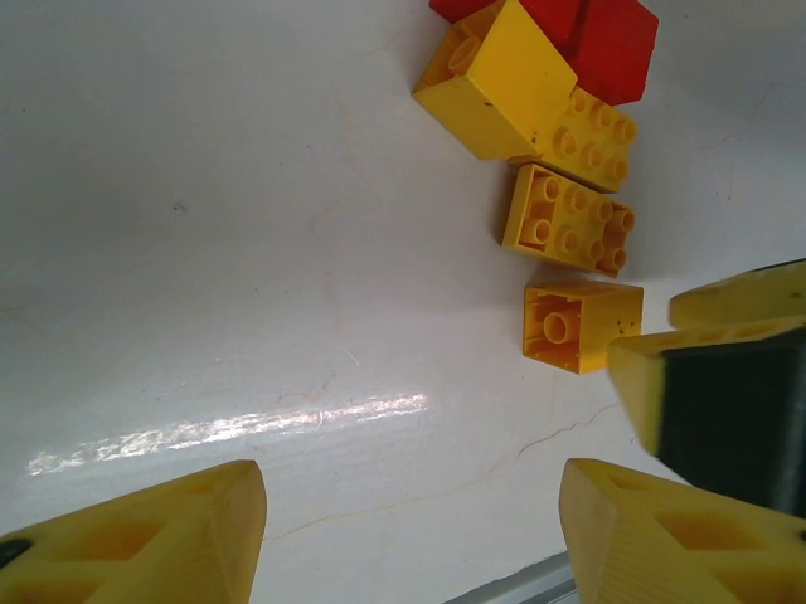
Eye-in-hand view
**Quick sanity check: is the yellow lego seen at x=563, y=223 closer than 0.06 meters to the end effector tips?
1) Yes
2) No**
2

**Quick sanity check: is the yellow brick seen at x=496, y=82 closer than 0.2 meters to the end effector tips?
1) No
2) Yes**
2

